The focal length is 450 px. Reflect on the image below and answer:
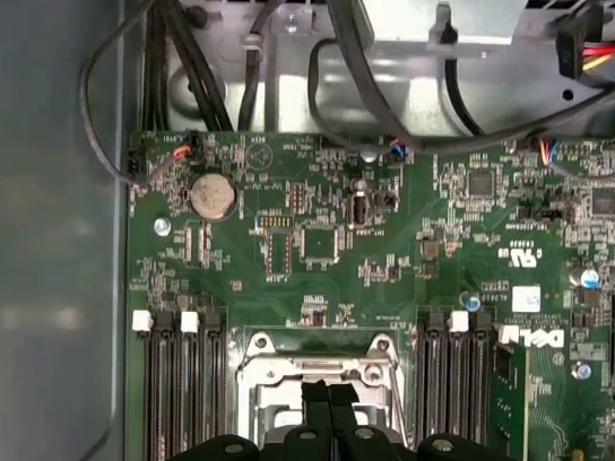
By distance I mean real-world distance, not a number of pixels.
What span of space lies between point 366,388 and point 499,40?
0.483 feet

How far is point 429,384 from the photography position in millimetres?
203

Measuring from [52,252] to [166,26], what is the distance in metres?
0.13

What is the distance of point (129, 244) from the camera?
204 millimetres

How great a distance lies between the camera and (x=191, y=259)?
0.20m

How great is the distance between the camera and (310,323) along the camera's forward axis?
20.6 cm

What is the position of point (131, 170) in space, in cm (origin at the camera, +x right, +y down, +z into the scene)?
(-7.8, -2.7, 19.7)

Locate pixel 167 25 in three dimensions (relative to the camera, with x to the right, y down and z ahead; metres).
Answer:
(-0.067, -0.098, 0.210)

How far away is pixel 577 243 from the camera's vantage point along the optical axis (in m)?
0.21

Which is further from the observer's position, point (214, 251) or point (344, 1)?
point (214, 251)

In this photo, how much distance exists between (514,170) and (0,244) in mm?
203

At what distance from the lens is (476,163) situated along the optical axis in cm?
20.7

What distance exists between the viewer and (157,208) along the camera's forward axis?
8.05 inches

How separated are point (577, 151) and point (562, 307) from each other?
0.239 ft

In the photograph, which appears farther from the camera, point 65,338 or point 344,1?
point 65,338

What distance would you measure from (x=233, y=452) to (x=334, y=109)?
0.16 m

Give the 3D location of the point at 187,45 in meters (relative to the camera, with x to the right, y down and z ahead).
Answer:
(-0.057, -0.088, 0.210)

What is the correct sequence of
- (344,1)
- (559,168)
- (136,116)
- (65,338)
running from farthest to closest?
(136,116) > (559,168) > (65,338) > (344,1)

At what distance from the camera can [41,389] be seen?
142mm

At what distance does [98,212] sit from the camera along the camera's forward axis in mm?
182

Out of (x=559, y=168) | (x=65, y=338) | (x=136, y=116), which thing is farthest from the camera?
(x=136, y=116)

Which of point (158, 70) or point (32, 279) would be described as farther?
point (158, 70)

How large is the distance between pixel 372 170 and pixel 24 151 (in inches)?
5.39
